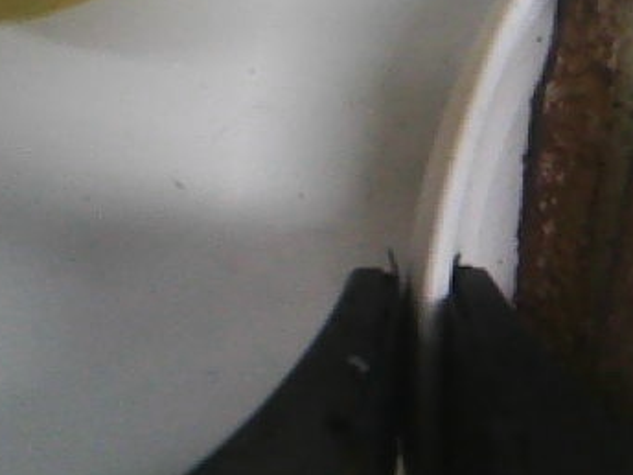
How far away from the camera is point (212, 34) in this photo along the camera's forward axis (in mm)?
154

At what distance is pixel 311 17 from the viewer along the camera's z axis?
0.165 meters

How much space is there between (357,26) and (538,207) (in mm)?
56

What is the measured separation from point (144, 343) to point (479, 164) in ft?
0.187

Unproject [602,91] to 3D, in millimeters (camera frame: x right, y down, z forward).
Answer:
(42, -21, 127)

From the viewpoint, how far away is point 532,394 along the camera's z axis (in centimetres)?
8.5

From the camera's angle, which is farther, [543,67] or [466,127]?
[543,67]

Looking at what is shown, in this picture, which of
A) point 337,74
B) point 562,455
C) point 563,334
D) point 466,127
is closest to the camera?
point 562,455

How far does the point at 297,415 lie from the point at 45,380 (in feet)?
0.204

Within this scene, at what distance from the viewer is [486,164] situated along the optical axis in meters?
0.134

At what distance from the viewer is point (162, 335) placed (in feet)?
0.475

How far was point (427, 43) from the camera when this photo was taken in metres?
0.179

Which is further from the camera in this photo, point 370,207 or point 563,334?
point 370,207

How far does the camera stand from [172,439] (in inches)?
5.68

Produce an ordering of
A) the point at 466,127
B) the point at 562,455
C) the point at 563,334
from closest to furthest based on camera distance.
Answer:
1. the point at 562,455
2. the point at 466,127
3. the point at 563,334

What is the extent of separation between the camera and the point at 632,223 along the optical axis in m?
0.118

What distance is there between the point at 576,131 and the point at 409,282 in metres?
0.036

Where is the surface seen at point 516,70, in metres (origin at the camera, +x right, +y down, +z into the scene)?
(0.030, -0.025, 0.133)

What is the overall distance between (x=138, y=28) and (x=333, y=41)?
0.123ft

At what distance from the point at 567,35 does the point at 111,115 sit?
0.072m

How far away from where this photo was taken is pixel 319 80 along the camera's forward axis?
164mm

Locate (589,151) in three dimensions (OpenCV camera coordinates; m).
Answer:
(0.040, -0.012, 0.129)

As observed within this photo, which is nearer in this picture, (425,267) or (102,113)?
(425,267)
